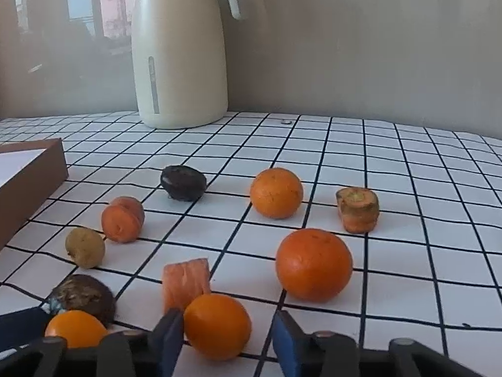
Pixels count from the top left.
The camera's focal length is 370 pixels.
(1) Which has the narrower real-world width, the jug or the small orange @ <217, 324>?
Solution: The small orange.
(2) The dark fruit @ <187, 184> wider than 0.073 m? Answer yes or no.
Solution: No.
(3) The dark fruit @ <187, 184> is where the small orange @ <217, 324> needs to go. Does it have to move closer to the camera or farther from the camera?
Solution: Farther.
(4) Would getting the jug to the small orange @ <217, 324> involve moving it closer to the camera or farther from the camera?
Solution: Closer.
(5) Image question: is the small orange @ <217, 324> up or down from the dark fruit @ <187, 184>?
Solution: Down.
(6) Which way in the image, up or down, should the robot move the small orange @ <217, 324> to put it at the jug?
Solution: Up.
